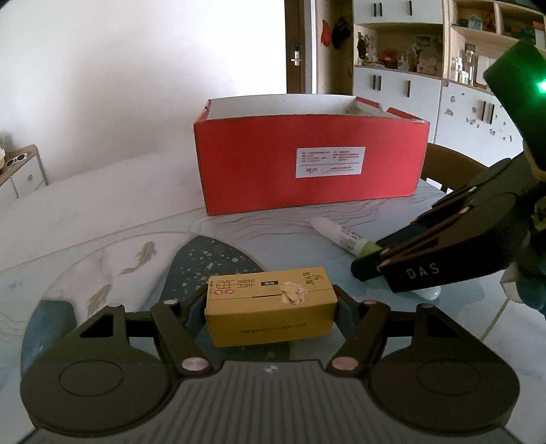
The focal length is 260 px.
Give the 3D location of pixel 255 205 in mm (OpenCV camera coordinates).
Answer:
(-15, -22, 274)

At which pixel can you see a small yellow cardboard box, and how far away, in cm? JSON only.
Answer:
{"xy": [269, 308], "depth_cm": 11.3}

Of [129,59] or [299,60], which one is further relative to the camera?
[299,60]

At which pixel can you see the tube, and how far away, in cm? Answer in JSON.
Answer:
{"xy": [342, 235], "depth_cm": 22.0}

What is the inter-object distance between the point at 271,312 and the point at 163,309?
48mm

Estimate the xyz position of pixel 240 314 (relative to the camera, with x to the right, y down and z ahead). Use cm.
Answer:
(-1.3, 4.0, 11.1)

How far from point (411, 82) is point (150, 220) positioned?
6.731 ft

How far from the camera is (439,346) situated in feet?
0.181

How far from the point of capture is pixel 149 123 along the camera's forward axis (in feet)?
3.173

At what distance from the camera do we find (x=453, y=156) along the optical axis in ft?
1.275

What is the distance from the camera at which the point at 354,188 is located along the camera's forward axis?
0.281m

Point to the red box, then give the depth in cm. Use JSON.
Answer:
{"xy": [307, 171], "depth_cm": 25.9}

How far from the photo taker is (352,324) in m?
0.100

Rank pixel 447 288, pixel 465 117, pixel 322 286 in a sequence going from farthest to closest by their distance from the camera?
pixel 465 117 → pixel 447 288 → pixel 322 286

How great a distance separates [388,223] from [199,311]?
22.0cm

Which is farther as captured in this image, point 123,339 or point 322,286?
point 322,286

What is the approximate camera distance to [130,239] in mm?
245

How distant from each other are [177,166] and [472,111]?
1.785m

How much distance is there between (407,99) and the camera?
1605 mm

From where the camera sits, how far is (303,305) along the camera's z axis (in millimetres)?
114
